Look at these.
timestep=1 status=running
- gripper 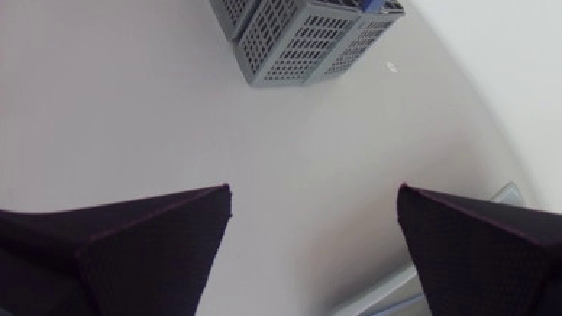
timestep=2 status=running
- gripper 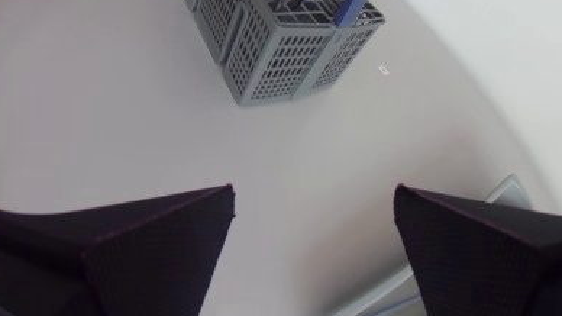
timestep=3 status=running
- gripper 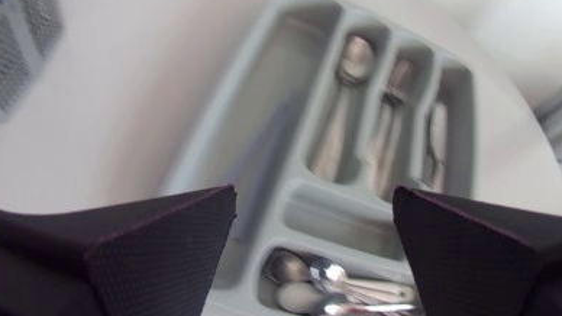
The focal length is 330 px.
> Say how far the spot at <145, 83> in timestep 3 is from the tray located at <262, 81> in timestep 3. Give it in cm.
Approximately 12.9 centimeters.
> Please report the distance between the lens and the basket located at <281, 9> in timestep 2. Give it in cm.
26.3 centimeters from the camera.
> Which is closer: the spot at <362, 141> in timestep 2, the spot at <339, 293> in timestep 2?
The spot at <339, 293> in timestep 2 is nearer the lens.
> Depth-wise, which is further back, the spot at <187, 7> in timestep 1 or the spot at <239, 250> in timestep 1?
The spot at <187, 7> in timestep 1 is the more distant one.
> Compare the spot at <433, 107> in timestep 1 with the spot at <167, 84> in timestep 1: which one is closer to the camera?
Closer: the spot at <167, 84> in timestep 1
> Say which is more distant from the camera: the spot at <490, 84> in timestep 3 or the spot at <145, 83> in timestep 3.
Looks like the spot at <490, 84> in timestep 3.
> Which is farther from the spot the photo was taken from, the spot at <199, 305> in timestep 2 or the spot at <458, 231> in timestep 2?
The more distant is the spot at <199, 305> in timestep 2.
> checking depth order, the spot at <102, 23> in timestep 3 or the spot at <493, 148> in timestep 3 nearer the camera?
The spot at <102, 23> in timestep 3, I think.
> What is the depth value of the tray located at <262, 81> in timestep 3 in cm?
35.6 centimeters or so.
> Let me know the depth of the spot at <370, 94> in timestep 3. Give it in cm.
Estimated at 35.2 centimeters.
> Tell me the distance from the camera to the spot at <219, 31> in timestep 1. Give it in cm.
The camera is 34.4 centimeters from the spot at <219, 31> in timestep 1.
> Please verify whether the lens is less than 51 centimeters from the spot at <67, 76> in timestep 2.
Yes
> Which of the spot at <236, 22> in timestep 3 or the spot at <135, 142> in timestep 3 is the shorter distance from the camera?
Going with the spot at <135, 142> in timestep 3.
